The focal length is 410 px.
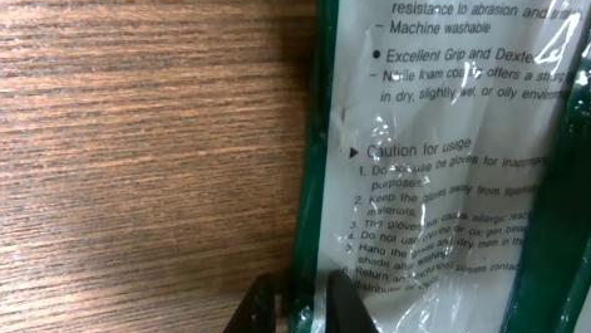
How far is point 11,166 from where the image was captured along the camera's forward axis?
0.241ft

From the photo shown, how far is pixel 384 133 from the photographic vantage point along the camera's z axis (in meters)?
0.083

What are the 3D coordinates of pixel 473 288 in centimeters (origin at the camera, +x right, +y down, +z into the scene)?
(4.6, 3.2, 10.6)

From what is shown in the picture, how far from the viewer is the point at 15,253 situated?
0.080 metres

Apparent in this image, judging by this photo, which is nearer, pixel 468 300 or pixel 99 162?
pixel 99 162

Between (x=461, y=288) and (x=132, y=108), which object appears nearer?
(x=132, y=108)

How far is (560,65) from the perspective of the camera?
3.38 inches

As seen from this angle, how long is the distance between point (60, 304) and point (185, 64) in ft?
0.188

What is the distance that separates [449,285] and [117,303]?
0.080 meters

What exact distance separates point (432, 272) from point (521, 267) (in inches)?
1.05

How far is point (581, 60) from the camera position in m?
0.086

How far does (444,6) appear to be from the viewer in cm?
7.5

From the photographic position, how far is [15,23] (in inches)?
2.55

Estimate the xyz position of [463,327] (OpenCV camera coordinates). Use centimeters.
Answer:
(4.6, 4.3, 11.0)

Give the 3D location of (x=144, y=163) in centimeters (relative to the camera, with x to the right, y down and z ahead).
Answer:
(-2.9, -0.1, 7.9)

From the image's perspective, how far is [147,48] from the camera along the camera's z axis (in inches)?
2.80

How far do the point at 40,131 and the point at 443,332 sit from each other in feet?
0.346

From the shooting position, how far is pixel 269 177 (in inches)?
3.44

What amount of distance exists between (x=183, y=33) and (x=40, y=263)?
2.12 inches

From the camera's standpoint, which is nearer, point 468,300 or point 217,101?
point 217,101

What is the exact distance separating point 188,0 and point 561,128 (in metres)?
0.085
